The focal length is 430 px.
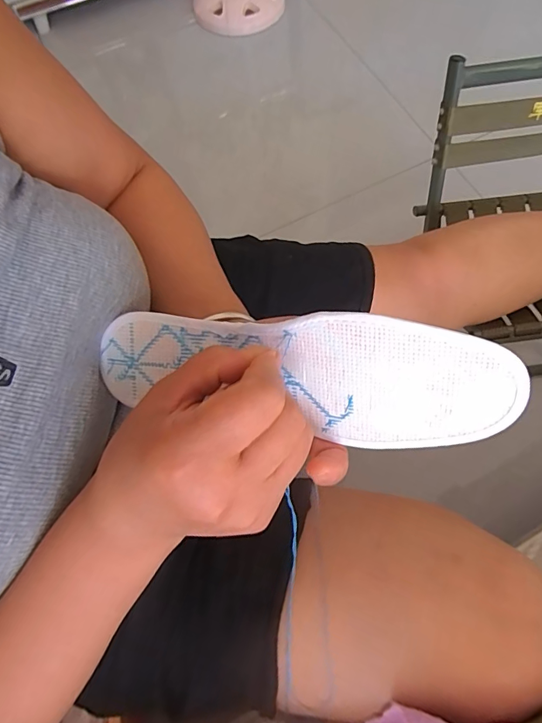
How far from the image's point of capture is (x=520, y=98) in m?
0.492

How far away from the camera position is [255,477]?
7.50 inches

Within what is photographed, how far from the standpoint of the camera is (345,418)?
25.3 cm

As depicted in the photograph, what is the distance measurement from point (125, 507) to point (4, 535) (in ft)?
0.223

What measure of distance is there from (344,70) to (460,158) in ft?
3.210

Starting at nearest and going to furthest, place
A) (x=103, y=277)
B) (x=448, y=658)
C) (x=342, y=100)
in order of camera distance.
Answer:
(x=103, y=277)
(x=448, y=658)
(x=342, y=100)

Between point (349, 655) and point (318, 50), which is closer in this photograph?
point (349, 655)

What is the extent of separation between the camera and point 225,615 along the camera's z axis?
0.355 metres

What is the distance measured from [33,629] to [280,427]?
162mm

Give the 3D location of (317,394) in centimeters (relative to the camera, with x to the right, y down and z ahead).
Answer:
(2.9, 1.7, 25.4)

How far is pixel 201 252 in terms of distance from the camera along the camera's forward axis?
35.1 cm

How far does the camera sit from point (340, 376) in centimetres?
24.0

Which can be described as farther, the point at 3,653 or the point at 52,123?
the point at 52,123

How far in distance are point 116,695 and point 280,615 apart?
0.520 feet

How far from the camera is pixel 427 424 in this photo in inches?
9.27

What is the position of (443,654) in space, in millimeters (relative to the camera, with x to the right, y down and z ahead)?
(115, 187, 297)

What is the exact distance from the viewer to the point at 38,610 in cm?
23.6

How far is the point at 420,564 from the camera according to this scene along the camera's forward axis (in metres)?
0.327

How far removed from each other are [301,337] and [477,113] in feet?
1.566

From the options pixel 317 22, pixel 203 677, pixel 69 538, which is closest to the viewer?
pixel 69 538

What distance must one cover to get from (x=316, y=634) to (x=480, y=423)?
19.6 cm

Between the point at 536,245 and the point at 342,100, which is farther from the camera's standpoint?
the point at 342,100

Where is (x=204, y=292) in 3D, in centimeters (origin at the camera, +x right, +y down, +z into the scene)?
(-5.1, -5.8, 33.9)
